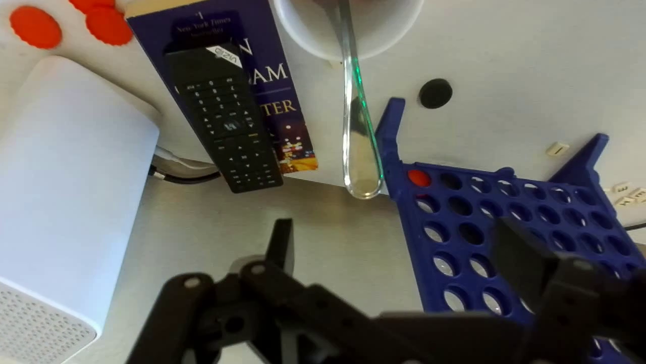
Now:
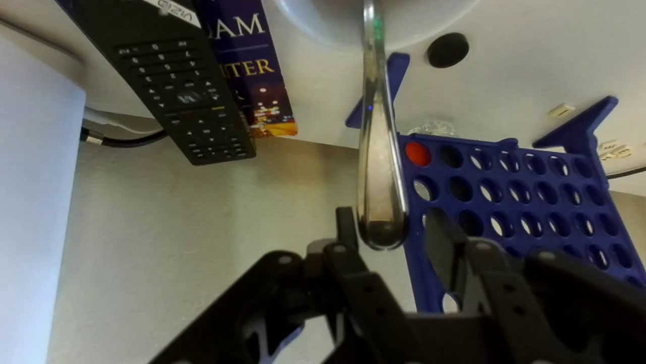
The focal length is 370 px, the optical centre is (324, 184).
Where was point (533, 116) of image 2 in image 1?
[532, 156]
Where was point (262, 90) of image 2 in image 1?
[288, 127]
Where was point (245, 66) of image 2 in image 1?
[274, 106]
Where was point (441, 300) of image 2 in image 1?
[443, 295]
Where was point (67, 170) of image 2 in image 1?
[142, 178]
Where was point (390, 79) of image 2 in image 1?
[391, 118]
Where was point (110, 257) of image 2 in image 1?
[162, 270]
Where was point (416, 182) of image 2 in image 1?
[418, 200]
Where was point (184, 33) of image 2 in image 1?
[231, 72]
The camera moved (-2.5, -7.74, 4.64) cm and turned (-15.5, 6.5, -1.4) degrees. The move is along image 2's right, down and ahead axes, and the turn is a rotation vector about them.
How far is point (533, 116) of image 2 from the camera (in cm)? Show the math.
Match in image 1: (532, 156)
Lens distortion: small
With the camera's turn undone = (532, 156) rotated by (15.5, -6.5, 1.4) degrees = (491, 60)
Disparity in y = 60 - 116 = -56 px
Pixels from centre = 60 - 184 = -124 px
Depth = (focal length × move down - pixels from centre × move ahead) / disparity = (370 × (-7.74) - (-124) × 4.64) / (-56) = (-2863.8 - (-575.36)) / (-56) = -2288.44 / (-56) = 40.9 cm
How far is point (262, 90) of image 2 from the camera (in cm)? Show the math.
Match in image 1: (288, 127)
Lens distortion: small
With the camera's turn undone = (288, 127) rotated by (15.5, -6.5, 1.4) degrees = (243, 13)
Disparity in y = 13 - 90 = -77 px
Pixels from centre = 13 - 184 = -171 px
Depth = (focal length × move down - pixels from centre × move ahead) / disparity = (370 × (-7.74) - (-171) × 4.64) / (-77) = (-2863.8 - (-793.44)) / (-77) = -2070.36 / (-77) = 26.9 cm
